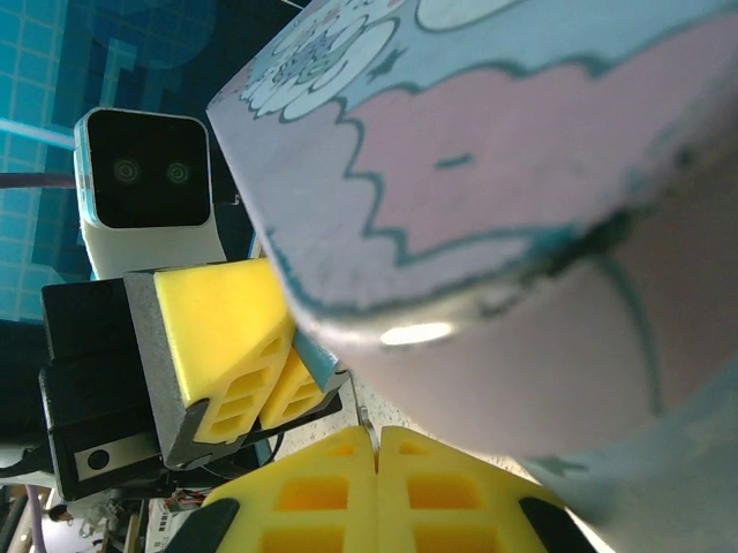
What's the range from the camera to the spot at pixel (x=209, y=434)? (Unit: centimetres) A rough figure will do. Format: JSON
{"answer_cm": 12}

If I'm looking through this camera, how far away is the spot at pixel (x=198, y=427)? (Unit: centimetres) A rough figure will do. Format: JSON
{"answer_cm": 11}

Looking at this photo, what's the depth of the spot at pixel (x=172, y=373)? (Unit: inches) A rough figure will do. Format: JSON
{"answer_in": 4}

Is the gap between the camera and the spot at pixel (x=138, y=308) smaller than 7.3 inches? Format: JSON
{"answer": true}

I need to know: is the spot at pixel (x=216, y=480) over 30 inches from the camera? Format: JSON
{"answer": false}

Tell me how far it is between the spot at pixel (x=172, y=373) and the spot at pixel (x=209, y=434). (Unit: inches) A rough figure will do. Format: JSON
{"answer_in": 1}

